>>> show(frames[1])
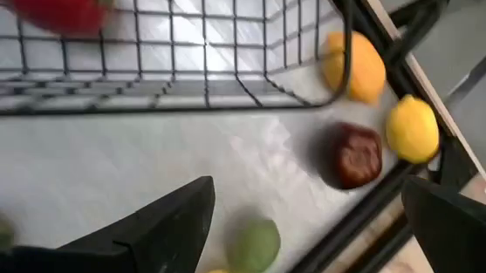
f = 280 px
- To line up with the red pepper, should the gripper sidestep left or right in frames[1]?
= left
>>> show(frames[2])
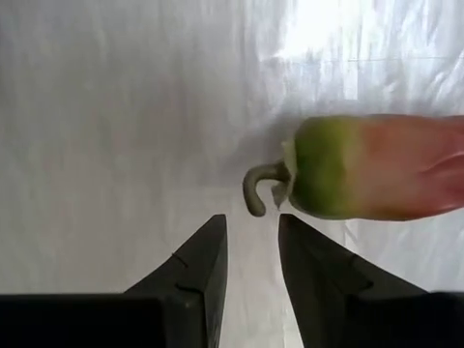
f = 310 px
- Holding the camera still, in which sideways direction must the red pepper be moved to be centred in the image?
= left
